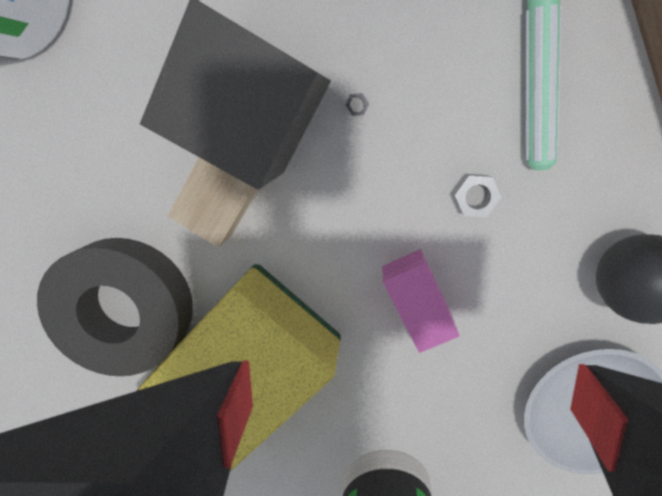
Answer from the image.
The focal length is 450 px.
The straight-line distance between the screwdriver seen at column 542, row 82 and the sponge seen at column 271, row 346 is 169 mm.
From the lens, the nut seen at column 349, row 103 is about 207 mm away.
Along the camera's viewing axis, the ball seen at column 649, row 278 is 182 mm out.
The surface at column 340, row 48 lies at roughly 205 mm from the camera.
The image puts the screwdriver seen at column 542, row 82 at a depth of 188 mm.
